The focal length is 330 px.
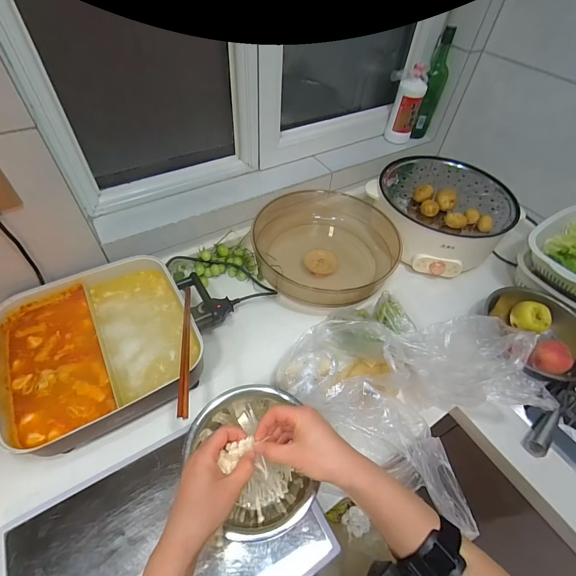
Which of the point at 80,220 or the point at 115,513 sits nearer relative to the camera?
the point at 115,513

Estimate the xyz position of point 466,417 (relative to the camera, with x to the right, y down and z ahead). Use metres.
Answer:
(0.347, 0.252, 0.634)

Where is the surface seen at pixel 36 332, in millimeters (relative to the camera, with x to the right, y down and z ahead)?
(-458, 81, 592)

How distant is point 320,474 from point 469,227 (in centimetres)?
67.9

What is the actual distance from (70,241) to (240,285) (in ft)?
1.183

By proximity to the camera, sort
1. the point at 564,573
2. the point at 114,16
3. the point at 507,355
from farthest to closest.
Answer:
the point at 564,573, the point at 114,16, the point at 507,355

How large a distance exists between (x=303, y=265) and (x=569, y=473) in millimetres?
649

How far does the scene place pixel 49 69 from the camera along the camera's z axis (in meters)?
0.539

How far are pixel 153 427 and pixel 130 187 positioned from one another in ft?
1.743

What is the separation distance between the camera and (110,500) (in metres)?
0.488

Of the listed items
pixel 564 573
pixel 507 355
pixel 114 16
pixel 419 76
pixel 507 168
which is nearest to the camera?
pixel 507 355

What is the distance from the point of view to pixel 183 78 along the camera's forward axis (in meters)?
0.659

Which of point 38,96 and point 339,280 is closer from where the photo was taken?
point 38,96

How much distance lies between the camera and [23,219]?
0.552 meters

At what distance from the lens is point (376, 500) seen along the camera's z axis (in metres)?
0.333

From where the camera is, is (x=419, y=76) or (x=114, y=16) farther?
(x=419, y=76)

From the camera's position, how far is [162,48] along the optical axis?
0.605 m

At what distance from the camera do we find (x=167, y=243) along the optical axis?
826mm

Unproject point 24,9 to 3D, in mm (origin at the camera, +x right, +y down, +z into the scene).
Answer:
(-390, -411, 481)

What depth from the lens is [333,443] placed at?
14.06 inches

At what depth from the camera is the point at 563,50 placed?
0.971 metres

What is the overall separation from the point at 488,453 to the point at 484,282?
414 millimetres

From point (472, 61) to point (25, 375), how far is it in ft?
4.126
